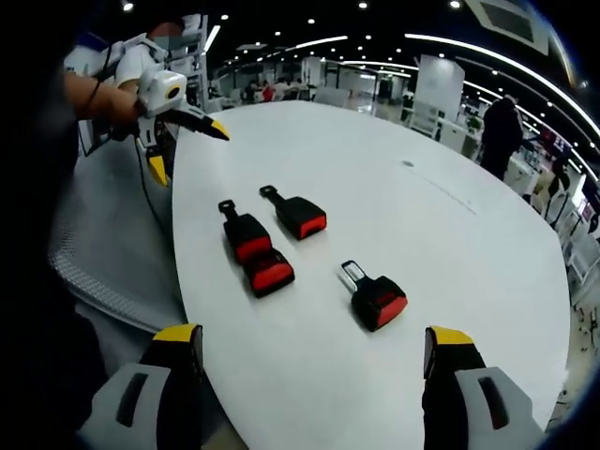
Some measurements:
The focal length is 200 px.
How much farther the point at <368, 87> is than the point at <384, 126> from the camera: 3101 millimeters.
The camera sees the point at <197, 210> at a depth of 332 millimeters.
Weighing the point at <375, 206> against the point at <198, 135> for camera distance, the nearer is the point at <375, 206>.
